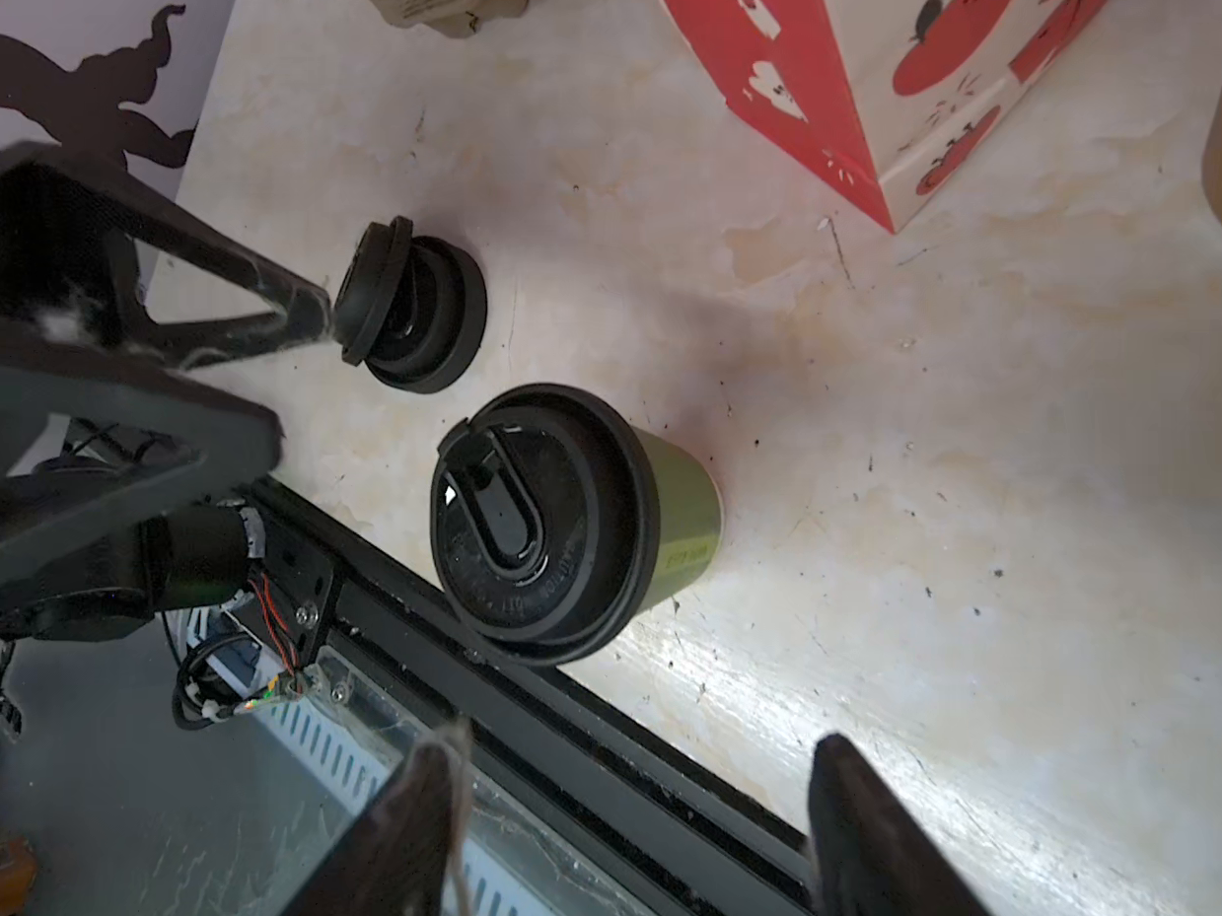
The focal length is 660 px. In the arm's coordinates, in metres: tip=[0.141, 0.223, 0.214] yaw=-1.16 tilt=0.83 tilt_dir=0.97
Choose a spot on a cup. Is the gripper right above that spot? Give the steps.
Cup: pixel (540, 520)
Spot straight below the gripper: (876, 620)
Offset right in the image: about -0.076 m
Offset up in the image: about 0.036 m
Image right, in the arm's axes = (cos(yaw), sin(yaw)) = (cos(-1.16), sin(-1.16)) = (0.399, -0.917)
Image up, in the arm's axes = (-sin(yaw), cos(yaw)) = (0.917, 0.399)
Move = offset right * image right + offset up * image up = -0.076 * (0.399, -0.917) + 0.036 * (0.917, 0.399) = (0.003, 0.084) m
Target = tip + move = (0.141, 0.223) + (0.003, 0.084) = (0.144, 0.307) m
Length of the move = sqrt(0.003^2 + 0.084^2) = 0.084 m
Lined up (within 0.02 m)? 0.084 >= 0.02, so no
